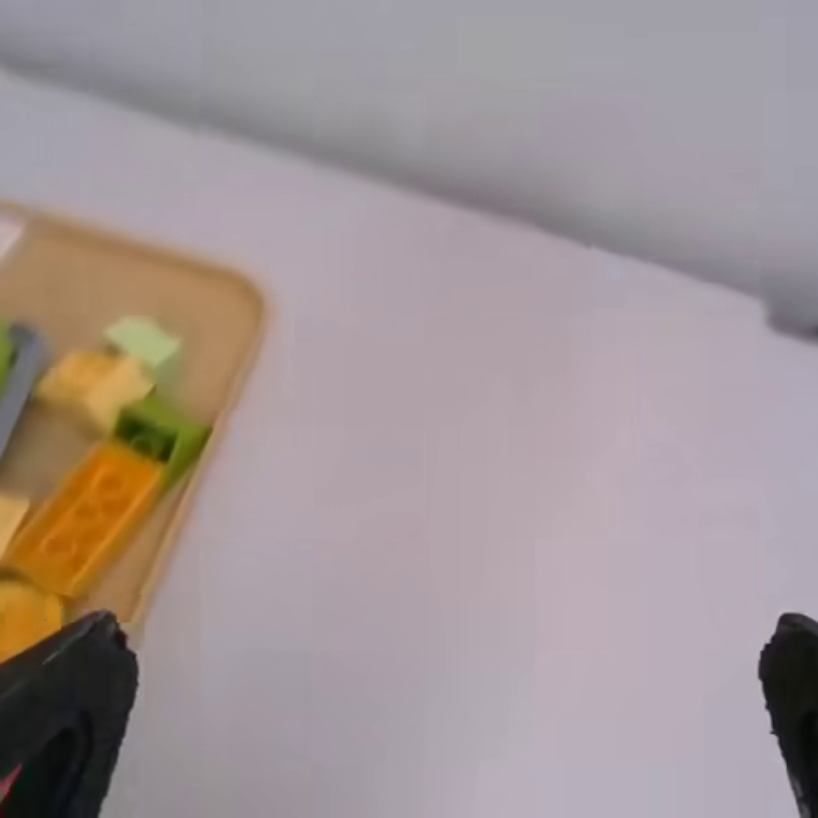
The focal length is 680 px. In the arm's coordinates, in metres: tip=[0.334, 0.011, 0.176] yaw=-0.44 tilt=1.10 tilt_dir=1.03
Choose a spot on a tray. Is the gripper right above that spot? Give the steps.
Tray: pixel (72, 299)
Spot straight below the gripper: (328, 813)
Gap right in the picture ≈ -0.162 m
Gap up in the picture ≈ 0.234 m
Picture right, in the arm's axes = (cos(yaw), sin(yaw)) = (cos(-0.44), sin(-0.44)) = (0.905, -0.426)
Picture up, in the arm's axes = (-sin(yaw), cos(yaw)) = (0.426, 0.905)
Move = gap right × picture right + gap up × picture up = -0.162 × (0.905, -0.426) + 0.234 × (0.426, 0.905) = (-0.047, 0.281) m
New position = tip + move = (0.334, 0.011) + (-0.047, 0.281) = (0.287, 0.292) m
Length of the move = √((-0.047)² + 0.281²) = 0.285 m
Lined up (within 0.02 m)? 0.285 ≥ 0.02, so no
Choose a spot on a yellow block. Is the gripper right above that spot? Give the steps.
Yellow block: pixel (86, 517)
Spot straight below the gripper: (328, 813)
Gap right in the picture ≈ -0.114 m
Gap up in the picture ≈ 0.103 m
Picture right, in the arm's axes = (cos(yaw), sin(yaw)) = (cos(-0.44), sin(-0.44)) = (0.905, -0.426)
Picture up, in the arm's axes = (-sin(yaw), cos(yaw)) = (0.426, 0.905)
Move = gap right × picture right + gap up × picture up = -0.114 × (0.905, -0.426) + 0.103 × (0.426, 0.905) = (-0.059, 0.142) m
New position = tip + move = (0.334, 0.011) + (-0.059, 0.142) = (0.275, 0.153) m
Length of the move = √((-0.059)² + 0.142²) = 0.154 m
Lined up (within 0.02 m)? 0.154 ≥ 0.02, so no
